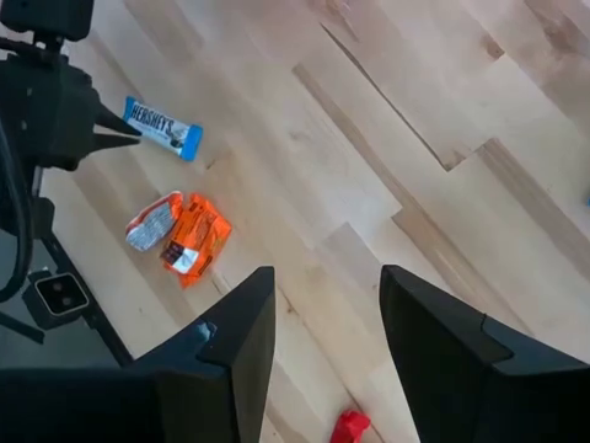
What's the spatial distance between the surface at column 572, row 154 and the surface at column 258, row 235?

10.2 in.

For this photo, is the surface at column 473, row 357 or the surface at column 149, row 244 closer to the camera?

The surface at column 473, row 357.

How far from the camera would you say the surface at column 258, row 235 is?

14.6 in.

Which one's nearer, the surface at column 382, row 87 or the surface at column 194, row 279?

The surface at column 382, row 87.

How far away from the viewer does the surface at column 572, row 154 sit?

11.2 in.

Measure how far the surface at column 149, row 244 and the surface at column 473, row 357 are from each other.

14.6 in.

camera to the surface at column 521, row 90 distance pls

11.5 in.

